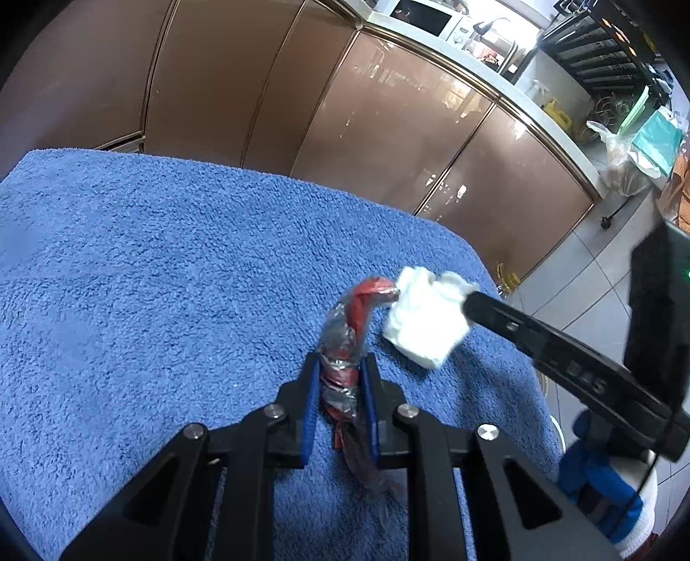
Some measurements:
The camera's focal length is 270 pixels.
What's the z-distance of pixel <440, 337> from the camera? Depth: 14.2 cm.
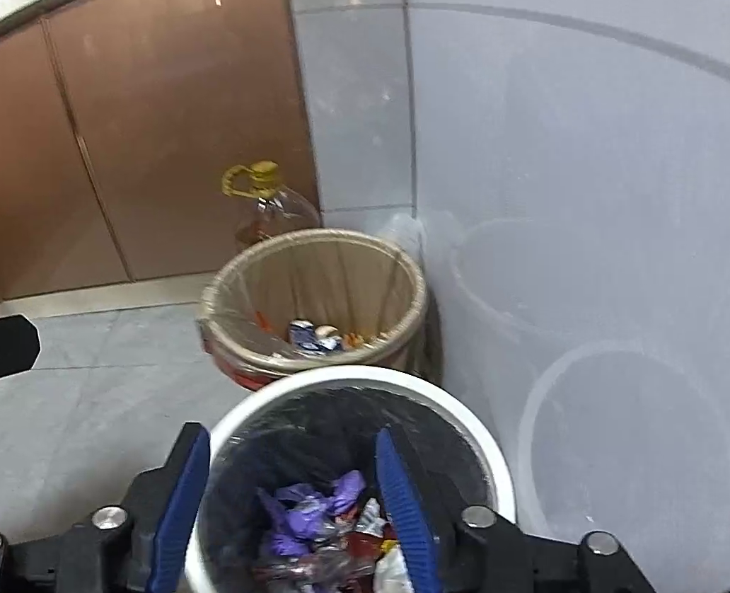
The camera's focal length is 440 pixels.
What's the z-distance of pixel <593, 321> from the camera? Depth: 19.3 cm.
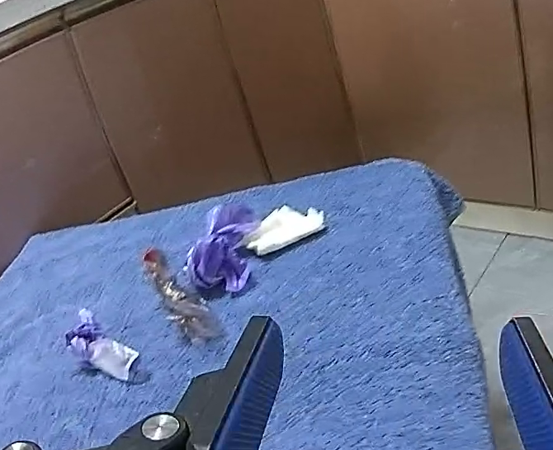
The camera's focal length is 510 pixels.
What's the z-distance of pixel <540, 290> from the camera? Depth: 92.2 cm.
